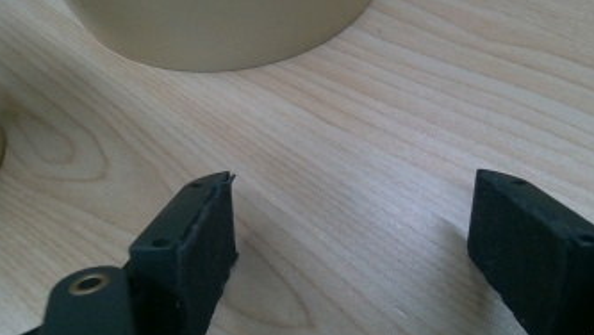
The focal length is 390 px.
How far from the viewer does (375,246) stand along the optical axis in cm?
10.5

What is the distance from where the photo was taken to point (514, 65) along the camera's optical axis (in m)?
0.136

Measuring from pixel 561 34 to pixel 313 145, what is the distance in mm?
108

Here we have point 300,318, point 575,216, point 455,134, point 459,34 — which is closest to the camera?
point 575,216

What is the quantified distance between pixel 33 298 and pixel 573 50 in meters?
0.191

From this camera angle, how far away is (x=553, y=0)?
15.3cm

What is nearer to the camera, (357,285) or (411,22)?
(357,285)

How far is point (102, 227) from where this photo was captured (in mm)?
113

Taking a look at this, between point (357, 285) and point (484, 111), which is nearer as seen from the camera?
point (357, 285)

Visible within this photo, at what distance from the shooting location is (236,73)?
0.141 m

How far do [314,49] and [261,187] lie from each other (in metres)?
0.061

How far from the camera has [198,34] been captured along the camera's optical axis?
0.126 metres

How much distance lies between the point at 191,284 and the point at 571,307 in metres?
0.063

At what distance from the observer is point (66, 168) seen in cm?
12.4

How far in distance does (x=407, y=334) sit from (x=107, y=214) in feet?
0.291

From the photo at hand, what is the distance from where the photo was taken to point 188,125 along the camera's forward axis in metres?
0.130

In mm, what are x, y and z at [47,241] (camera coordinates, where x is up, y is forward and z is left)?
(-21, 111, 69)

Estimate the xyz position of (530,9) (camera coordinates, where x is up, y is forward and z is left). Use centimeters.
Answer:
(6.4, 15.1, -9.5)

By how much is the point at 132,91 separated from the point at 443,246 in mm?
114

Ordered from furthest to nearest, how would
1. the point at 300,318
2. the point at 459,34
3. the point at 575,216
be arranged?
the point at 459,34
the point at 300,318
the point at 575,216

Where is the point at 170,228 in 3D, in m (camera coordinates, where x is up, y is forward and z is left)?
(-0.010, 0.065, 0.021)

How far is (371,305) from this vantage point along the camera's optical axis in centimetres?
9.7
